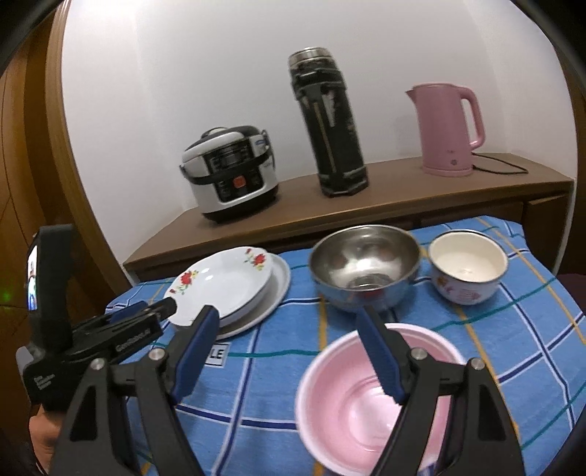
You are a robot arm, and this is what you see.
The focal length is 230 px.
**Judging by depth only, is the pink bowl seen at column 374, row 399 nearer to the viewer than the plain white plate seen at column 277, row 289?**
Yes

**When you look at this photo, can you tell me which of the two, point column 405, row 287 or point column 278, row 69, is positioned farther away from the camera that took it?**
Point column 278, row 69

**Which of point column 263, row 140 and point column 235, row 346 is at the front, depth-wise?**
Point column 235, row 346

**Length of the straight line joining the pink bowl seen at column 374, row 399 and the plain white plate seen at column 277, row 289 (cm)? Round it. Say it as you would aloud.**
Twenty centimetres

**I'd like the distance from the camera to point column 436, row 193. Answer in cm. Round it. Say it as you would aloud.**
Thirty-five centimetres

